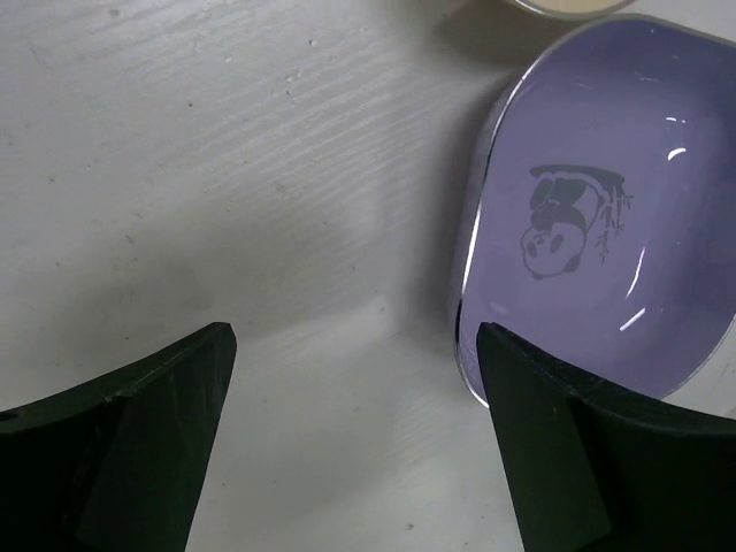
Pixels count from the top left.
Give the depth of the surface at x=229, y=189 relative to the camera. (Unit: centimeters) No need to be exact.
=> Its depth is about 14 cm.
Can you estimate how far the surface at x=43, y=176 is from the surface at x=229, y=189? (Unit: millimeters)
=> approx 50 mm
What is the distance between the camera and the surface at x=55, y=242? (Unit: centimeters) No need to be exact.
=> It's about 13 cm away.
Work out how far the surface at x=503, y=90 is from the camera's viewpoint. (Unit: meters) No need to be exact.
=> Maybe 0.16 m.
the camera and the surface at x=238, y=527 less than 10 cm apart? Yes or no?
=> no
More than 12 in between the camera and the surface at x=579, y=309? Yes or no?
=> no
